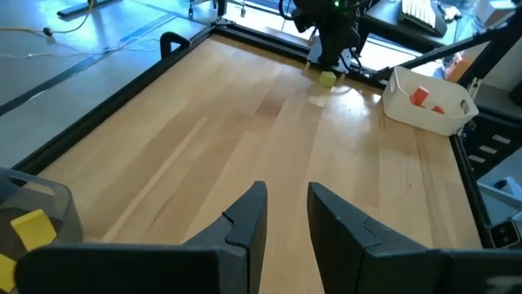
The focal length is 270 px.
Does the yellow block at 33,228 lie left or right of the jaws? left
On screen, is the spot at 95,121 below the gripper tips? no
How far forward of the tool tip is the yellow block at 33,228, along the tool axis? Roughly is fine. 16 centimetres
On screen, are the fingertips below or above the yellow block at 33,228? above
